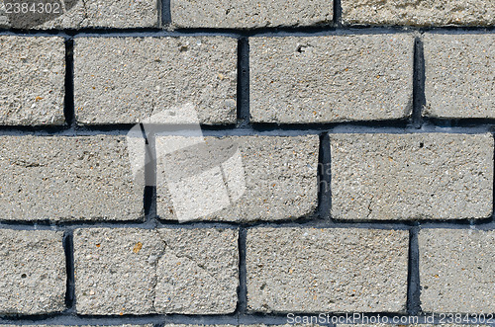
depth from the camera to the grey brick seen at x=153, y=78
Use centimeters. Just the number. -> 129.4
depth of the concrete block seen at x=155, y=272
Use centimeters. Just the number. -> 132.7
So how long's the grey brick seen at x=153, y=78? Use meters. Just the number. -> 0.370
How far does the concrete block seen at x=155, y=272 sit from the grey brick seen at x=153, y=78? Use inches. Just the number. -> 17.9
